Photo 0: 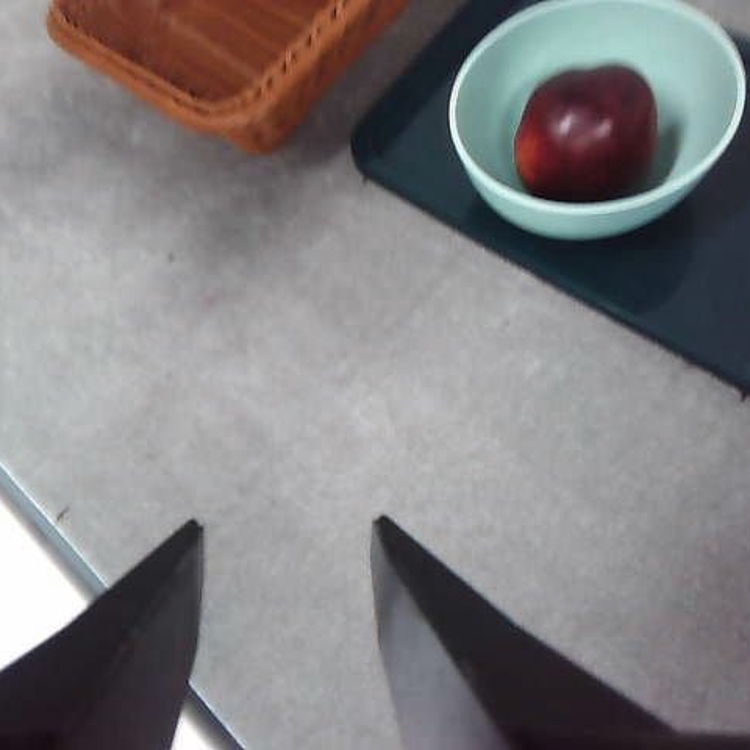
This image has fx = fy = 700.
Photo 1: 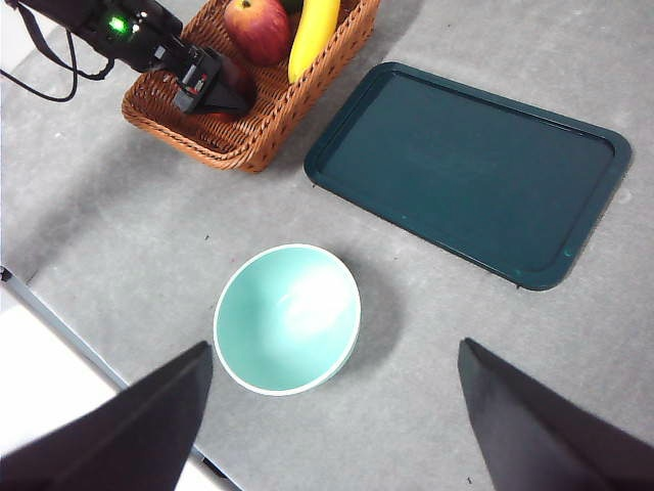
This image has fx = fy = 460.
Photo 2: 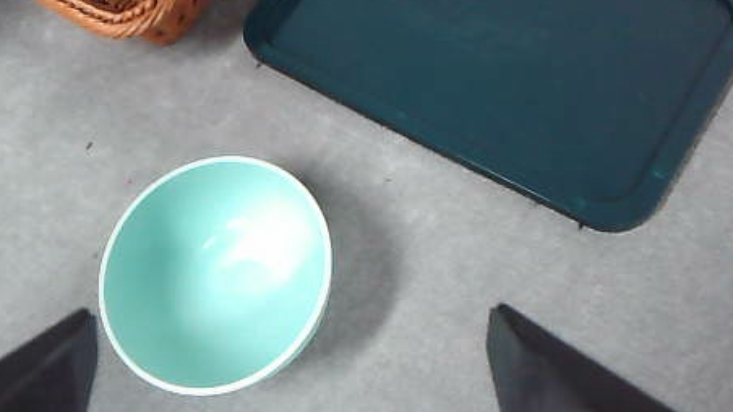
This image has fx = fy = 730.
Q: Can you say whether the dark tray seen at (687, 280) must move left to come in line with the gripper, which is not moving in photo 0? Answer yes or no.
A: yes
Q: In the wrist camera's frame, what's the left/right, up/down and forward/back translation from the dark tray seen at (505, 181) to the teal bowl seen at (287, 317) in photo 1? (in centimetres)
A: left: 19.5cm, down: 12.2cm, forward: 0.1cm
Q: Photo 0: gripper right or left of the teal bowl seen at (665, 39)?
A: left
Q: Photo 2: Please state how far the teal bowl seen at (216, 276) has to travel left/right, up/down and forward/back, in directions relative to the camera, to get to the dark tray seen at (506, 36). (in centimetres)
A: right: 16.9cm, up: 13.8cm, forward: 2.1cm
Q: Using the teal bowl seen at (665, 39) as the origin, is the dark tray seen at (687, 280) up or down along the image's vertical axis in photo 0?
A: down
